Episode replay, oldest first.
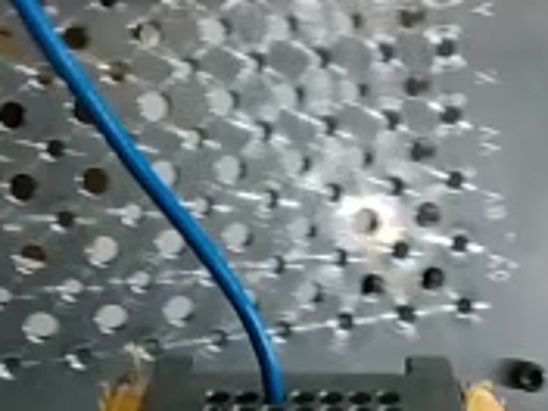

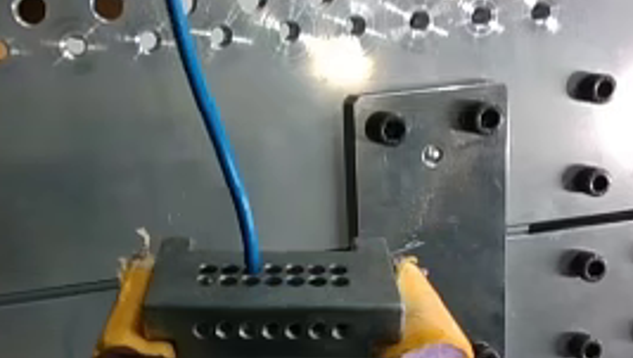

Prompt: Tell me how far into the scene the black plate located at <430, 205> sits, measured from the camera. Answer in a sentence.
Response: Measured from the camera, the black plate located at <430, 205> is 225 millimeters away.

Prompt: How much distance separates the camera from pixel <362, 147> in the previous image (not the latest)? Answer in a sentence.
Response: Pixel <362, 147> in the previous image (not the latest) has a depth from the camera of 287 millimeters.

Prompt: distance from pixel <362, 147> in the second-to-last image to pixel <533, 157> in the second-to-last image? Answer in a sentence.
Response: The Euclidean distance from pixel <362, 147> in the second-to-last image to pixel <533, 157> in the second-to-last image measures 56 millimeters.

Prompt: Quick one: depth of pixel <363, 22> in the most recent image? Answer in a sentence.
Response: The camera is separated from pixel <363, 22> in the most recent image by 211 millimeters.

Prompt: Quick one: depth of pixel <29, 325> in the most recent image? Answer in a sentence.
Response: Relative to the camera, pixel <29, 325> in the most recent image sits at a depth of 201 millimeters.

